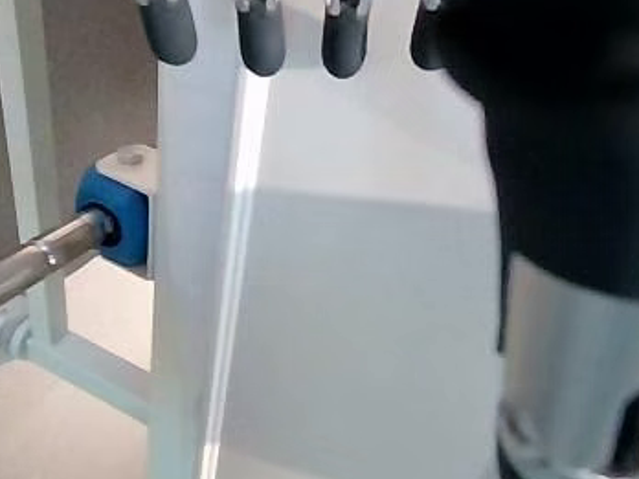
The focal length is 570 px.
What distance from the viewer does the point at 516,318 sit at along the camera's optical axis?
2.79 inches

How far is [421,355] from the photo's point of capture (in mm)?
199

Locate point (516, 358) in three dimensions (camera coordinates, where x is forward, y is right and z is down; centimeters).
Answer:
(7.3, 2.5, 1.5)

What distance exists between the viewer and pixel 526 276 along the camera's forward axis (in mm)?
66

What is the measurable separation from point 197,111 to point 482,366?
14.7cm

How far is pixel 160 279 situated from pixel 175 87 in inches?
4.02

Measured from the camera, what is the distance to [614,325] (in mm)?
61

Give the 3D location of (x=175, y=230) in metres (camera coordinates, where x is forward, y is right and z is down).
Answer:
(0.271, -0.068, -0.004)

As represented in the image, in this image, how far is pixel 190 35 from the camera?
16.8cm

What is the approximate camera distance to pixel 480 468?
0.206 m

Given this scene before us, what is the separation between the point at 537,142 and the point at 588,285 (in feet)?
0.053

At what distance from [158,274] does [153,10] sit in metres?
0.163

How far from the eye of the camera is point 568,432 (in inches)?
2.80

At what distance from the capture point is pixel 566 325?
6.4 centimetres

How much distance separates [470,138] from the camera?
0.168 metres

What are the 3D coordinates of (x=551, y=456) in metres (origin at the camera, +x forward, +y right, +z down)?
(0.074, 0.030, 0.028)
